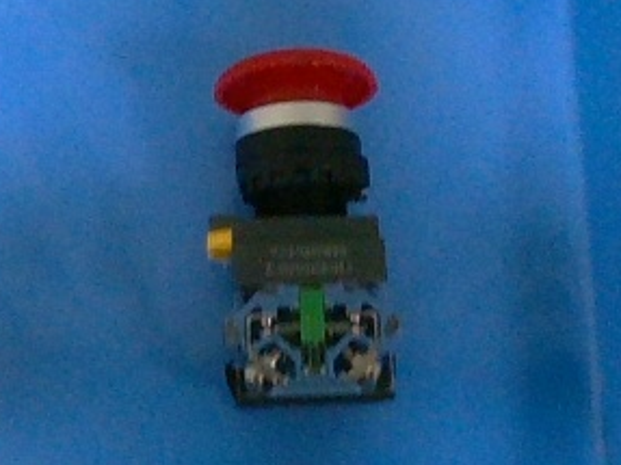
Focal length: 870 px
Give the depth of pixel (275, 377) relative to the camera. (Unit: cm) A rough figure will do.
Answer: 17
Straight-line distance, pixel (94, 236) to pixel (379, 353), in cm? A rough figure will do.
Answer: 8
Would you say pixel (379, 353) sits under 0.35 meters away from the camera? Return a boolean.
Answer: True
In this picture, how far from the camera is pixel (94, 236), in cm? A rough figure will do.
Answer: 21
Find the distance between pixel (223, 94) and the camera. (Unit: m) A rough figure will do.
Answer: 0.20
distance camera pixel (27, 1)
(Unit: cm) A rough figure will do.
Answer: 23
